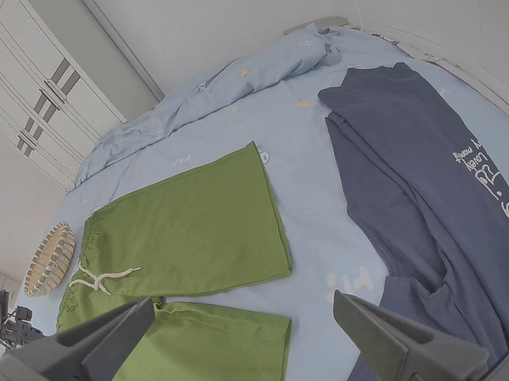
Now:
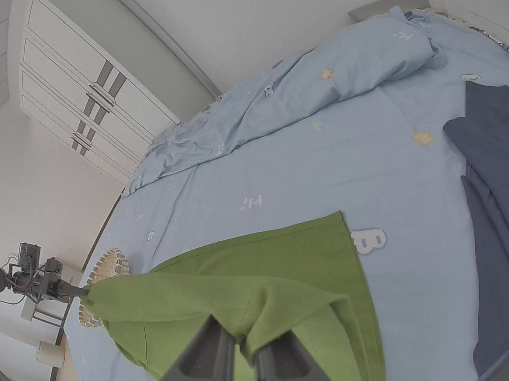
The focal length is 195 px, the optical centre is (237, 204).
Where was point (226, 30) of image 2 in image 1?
[176, 41]
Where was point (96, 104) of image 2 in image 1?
[47, 101]
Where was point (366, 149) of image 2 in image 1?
[263, 116]
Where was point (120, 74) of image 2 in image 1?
[74, 72]
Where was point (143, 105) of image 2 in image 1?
[93, 103]
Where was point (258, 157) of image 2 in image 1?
[189, 134]
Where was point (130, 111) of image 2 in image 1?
[79, 109]
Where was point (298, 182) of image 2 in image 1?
[215, 142]
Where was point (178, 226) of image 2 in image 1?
[121, 193]
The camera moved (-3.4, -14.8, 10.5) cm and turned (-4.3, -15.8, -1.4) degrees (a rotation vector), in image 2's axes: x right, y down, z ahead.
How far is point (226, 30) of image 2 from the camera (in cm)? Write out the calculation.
Match in image 1: (176, 41)
Lens distortion: too large to triangulate
Estimated depth ~ 107.3 cm
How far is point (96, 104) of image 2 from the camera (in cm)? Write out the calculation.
Match in image 1: (47, 101)
Lens distortion: too large to triangulate
Estimated depth ~ 122.9 cm
